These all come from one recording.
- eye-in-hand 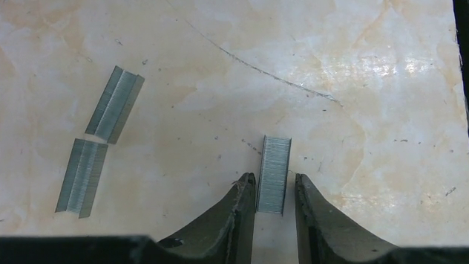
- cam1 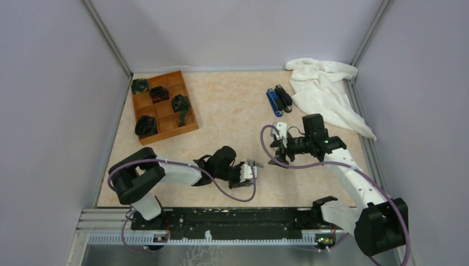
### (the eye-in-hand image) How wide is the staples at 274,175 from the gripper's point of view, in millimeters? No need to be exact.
13 millimeters.

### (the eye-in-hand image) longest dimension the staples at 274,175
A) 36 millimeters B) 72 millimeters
A

